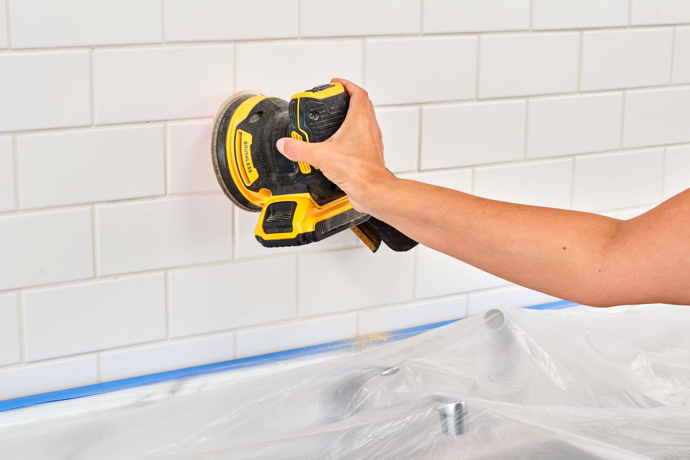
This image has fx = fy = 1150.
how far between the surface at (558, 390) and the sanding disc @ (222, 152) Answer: Just about 42.2 cm.
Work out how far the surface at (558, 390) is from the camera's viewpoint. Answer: It's about 117.2 cm away.
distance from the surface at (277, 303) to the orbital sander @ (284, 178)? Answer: Around 18.2 cm, point to point.
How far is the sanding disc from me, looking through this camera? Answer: I'd say 117.8 cm.
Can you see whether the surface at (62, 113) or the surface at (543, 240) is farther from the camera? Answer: I'd go with the surface at (62, 113).
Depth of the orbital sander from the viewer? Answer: That's 115.7 cm.
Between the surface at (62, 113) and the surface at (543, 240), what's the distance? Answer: Roughly 49.3 cm in a straight line.
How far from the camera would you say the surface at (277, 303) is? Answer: Estimated at 128.0 cm.
